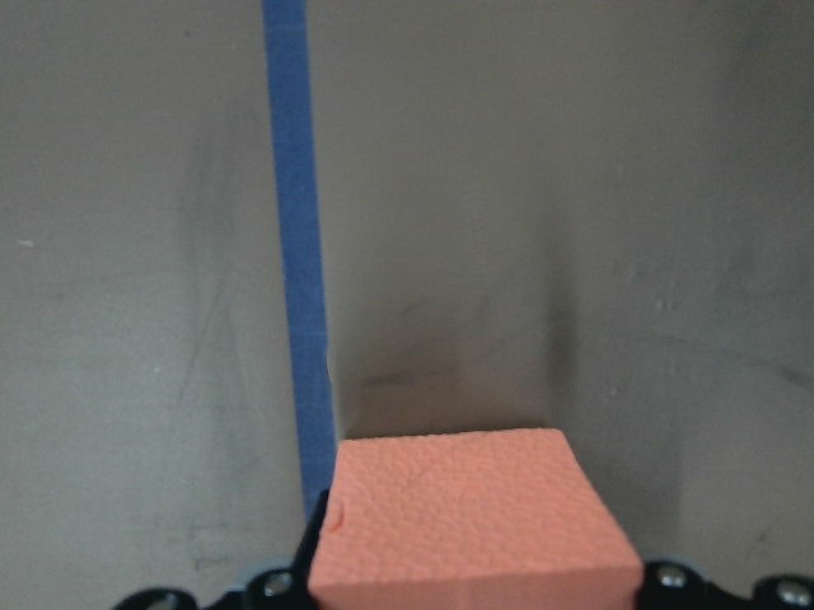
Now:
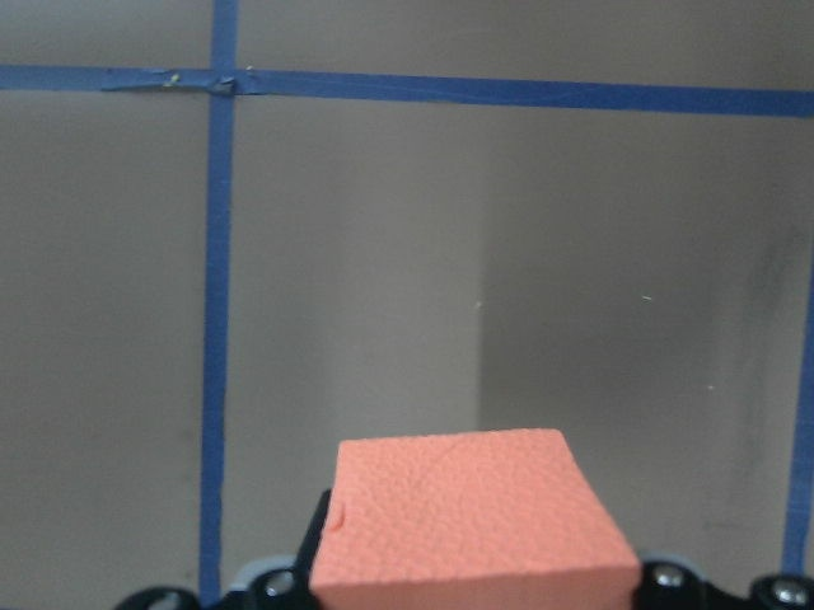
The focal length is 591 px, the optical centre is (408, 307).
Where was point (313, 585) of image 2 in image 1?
on the gripper
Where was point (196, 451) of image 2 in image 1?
out of view
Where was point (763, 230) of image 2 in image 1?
[189, 113]
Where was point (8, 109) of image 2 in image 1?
out of view
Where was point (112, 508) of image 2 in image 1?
out of view
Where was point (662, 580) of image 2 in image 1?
on the gripper
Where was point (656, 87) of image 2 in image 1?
out of view
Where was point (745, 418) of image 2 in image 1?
[226, 408]
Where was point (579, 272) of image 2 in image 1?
out of view
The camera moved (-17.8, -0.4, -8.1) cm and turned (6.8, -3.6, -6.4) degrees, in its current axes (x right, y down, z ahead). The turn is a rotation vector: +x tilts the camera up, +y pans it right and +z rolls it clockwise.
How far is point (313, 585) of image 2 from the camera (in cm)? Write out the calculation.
In image 1: it moves with the camera, so can't triangulate
Estimated depth: about 10.5 cm
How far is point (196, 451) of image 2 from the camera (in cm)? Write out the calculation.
In image 1: out of view, so can't triangulate
Estimated depth: about 25.1 cm
